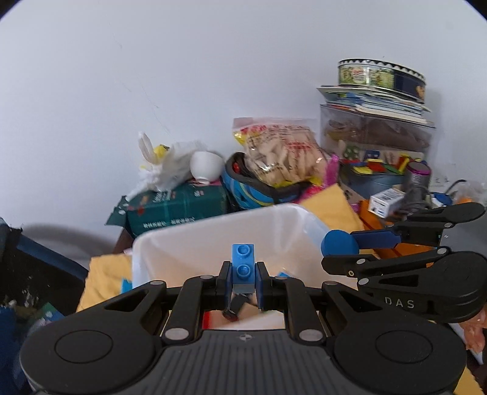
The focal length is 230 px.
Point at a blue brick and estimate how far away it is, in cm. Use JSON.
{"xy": [242, 252], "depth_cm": 14.5}
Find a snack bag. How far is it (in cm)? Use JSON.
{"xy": [283, 152], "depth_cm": 54.4}
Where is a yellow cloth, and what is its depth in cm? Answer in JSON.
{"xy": [328, 204], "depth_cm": 48.0}
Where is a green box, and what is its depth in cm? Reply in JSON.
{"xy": [151, 210], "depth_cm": 51.7}
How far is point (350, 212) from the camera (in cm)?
47.2
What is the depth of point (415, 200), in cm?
38.0
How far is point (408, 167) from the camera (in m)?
0.439
